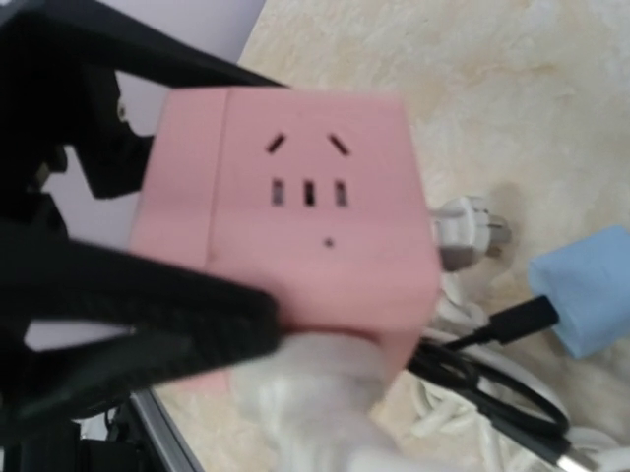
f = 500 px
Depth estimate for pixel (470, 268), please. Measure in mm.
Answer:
264
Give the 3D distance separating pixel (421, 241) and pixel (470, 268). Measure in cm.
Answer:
18.5
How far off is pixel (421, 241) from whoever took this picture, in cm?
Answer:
9.2
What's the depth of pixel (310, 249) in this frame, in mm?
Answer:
90
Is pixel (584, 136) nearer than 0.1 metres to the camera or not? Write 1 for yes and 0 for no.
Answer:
0
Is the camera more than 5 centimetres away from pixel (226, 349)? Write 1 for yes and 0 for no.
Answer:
1
